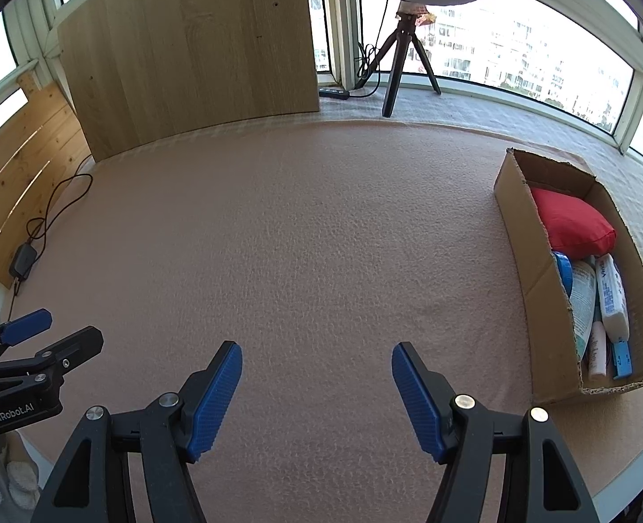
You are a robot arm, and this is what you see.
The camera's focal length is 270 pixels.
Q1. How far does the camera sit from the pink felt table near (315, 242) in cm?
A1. The pink felt table near (315, 242) sits about 25.4cm away.

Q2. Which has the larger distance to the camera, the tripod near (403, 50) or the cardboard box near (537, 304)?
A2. I think the tripod.

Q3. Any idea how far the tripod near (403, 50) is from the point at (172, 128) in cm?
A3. Somewhere around 43.8cm.

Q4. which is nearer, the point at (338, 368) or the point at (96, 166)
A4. The point at (338, 368) is closer.

